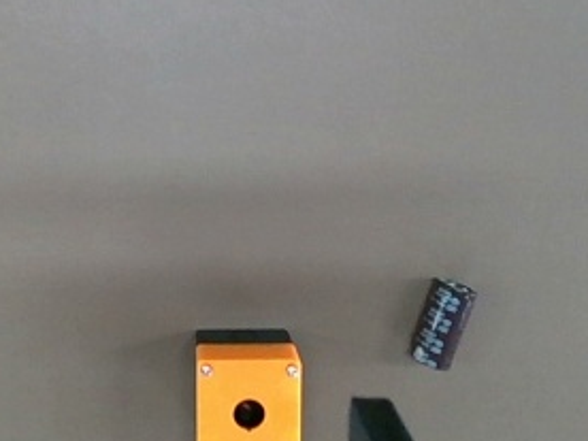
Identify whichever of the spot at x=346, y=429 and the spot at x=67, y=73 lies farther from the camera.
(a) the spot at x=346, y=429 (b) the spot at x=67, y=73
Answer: (a)
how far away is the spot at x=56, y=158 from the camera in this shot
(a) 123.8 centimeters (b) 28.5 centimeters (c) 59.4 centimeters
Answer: (c)
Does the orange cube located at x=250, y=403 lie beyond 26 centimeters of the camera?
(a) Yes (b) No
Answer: (a)
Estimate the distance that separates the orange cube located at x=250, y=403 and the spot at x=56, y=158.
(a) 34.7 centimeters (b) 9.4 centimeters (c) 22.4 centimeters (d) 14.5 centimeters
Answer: (c)
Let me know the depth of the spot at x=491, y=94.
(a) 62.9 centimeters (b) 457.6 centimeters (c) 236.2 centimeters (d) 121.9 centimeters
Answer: (a)
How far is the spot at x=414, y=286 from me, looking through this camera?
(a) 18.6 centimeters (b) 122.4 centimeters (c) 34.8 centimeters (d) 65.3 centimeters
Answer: (d)
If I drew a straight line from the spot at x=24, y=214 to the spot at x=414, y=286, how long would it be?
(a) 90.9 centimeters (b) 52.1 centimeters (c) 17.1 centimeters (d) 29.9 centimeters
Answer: (d)
